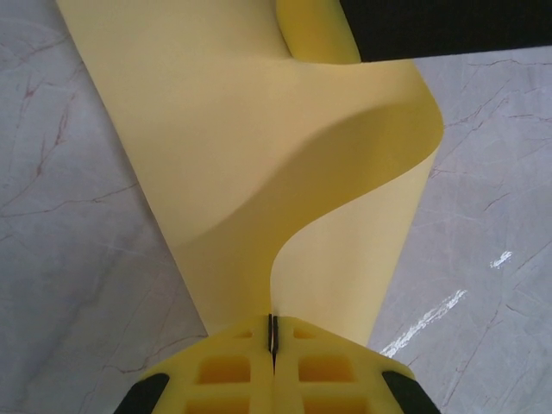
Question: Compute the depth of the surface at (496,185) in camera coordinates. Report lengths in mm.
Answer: 149

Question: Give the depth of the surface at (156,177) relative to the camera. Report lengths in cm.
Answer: 9.2

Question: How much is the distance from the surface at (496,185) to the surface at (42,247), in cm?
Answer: 17.1

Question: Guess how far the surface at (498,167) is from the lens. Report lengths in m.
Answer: 0.149

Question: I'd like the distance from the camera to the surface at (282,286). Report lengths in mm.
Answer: 110

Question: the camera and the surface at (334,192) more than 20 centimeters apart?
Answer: no

